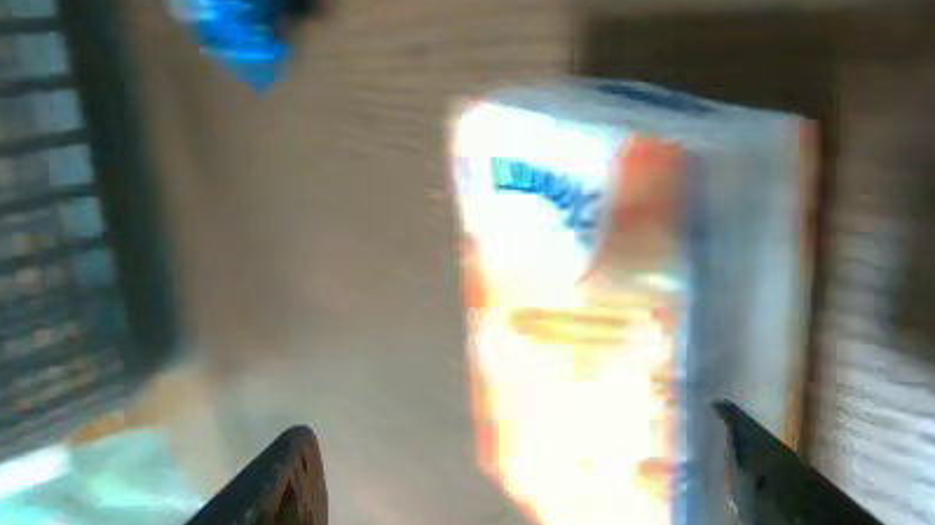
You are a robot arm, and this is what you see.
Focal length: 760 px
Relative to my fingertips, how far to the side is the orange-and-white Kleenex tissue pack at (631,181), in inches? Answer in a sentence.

The lateral shift required before the jaws line up with the orange-and-white Kleenex tissue pack at (631,181) is 0.7 inches right.

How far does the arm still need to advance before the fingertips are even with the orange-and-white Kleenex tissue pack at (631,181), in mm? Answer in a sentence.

To be level with the orange-and-white Kleenex tissue pack at (631,181), the gripper must still advance 17 millimetres.

